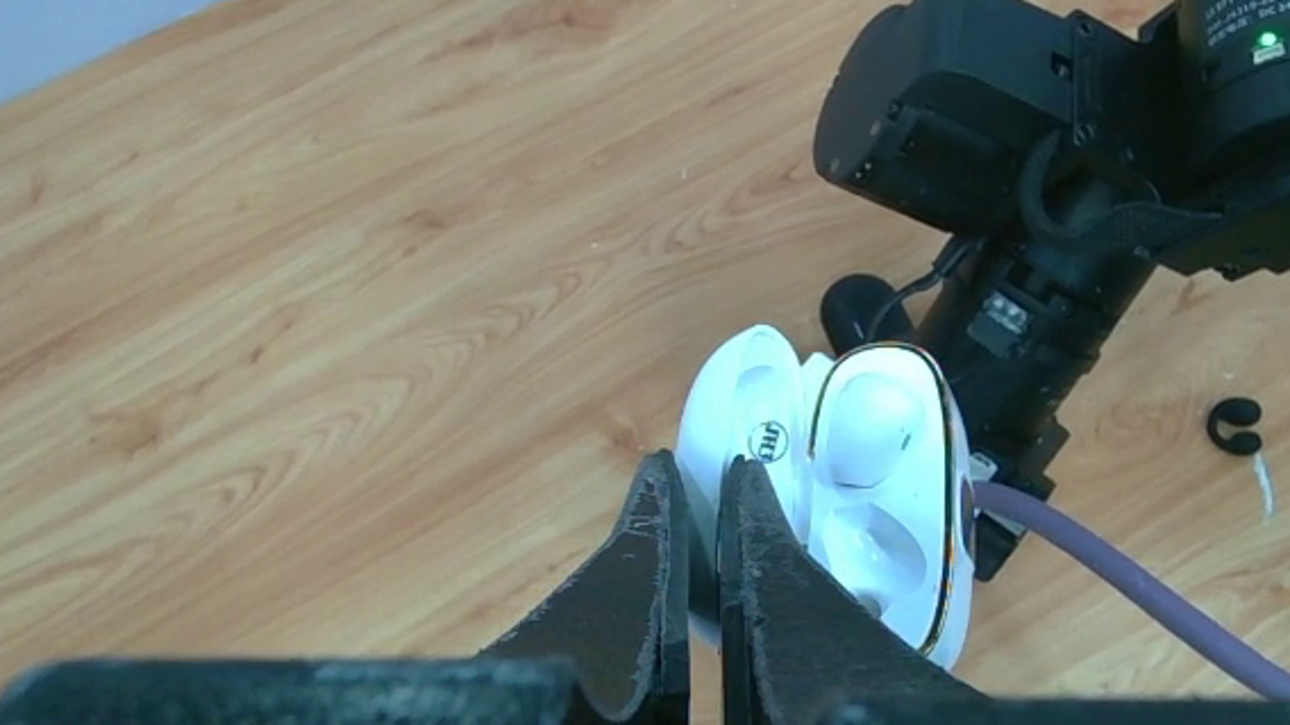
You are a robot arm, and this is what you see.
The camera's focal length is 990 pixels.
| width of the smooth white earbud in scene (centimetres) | 1.4 |
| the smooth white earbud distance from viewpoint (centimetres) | 15.1 |
